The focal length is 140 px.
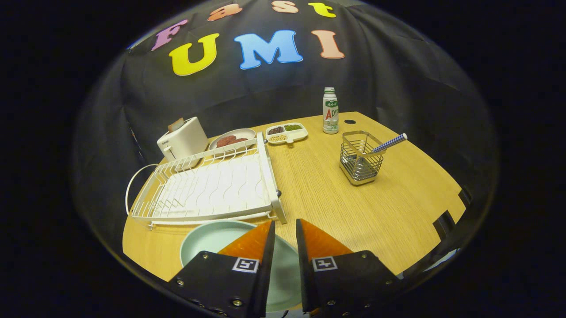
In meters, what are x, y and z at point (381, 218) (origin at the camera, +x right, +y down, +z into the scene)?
(0.166, 0.108, 0.197)

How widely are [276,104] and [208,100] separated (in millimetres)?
371

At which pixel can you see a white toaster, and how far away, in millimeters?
(182, 139), 383 millimeters

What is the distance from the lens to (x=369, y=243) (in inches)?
6.49

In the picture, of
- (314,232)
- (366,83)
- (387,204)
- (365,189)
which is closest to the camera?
(314,232)

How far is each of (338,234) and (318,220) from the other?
0.048m

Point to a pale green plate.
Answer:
(212, 241)

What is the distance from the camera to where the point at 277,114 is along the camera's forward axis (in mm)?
752

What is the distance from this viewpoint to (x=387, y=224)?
0.601 feet

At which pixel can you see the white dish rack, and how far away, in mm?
[212, 185], 349 mm

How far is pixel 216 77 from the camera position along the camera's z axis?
54.8cm

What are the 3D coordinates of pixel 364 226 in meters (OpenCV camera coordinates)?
(0.130, 0.119, 0.195)

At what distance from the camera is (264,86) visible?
2.120 ft

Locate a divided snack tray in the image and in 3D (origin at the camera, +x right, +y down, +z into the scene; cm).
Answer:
[287, 132], at (0.3, -13.6, 52.3)

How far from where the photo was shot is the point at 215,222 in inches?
7.33

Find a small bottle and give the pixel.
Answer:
(330,110)

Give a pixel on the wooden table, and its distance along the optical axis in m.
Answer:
[398, 207], 0.202 m

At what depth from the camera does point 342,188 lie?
28.3 cm

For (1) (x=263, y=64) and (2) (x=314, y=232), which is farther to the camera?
(1) (x=263, y=64)

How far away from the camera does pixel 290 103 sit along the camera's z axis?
73.3 cm

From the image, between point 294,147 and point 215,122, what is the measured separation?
0.505 m

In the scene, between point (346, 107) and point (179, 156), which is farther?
point (346, 107)

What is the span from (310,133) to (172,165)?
523 mm
